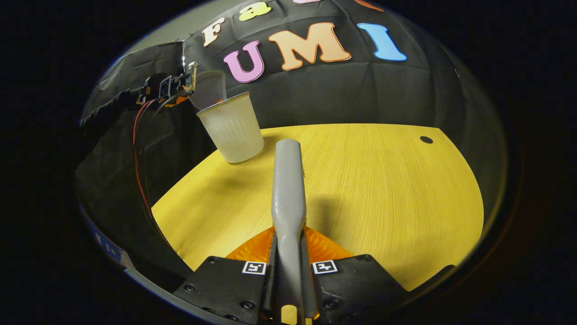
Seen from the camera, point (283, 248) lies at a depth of nine centimetres.
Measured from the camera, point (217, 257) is six centimetres away.
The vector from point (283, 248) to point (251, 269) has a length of four centimetres.
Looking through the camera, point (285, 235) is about nine centimetres away.
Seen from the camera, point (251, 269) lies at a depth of five centimetres.
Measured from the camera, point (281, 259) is eight centimetres away.
